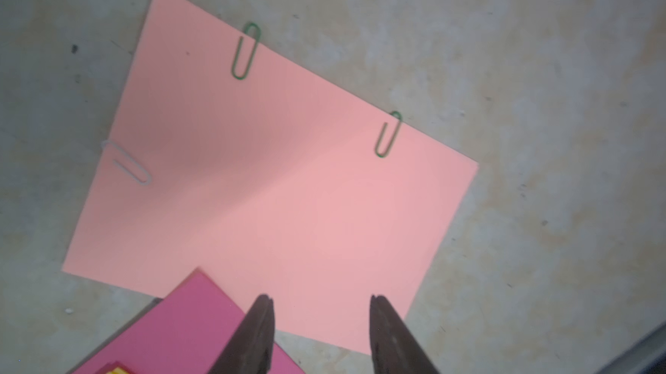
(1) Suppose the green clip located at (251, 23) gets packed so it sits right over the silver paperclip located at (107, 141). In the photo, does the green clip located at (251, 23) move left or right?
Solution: left
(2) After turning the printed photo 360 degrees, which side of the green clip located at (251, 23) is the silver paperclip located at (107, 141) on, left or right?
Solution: left
